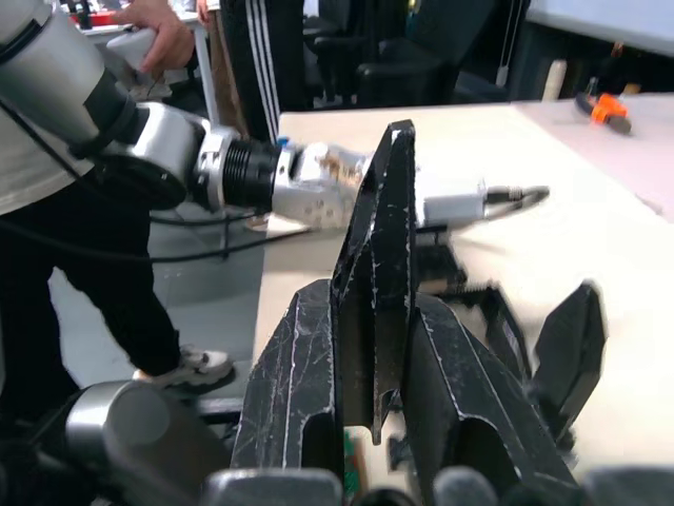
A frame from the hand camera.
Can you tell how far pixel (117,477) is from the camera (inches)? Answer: 14
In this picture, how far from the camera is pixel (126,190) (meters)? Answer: 0.30
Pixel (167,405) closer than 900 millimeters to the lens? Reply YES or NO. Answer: YES.
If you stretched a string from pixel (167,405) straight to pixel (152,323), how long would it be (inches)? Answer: 24
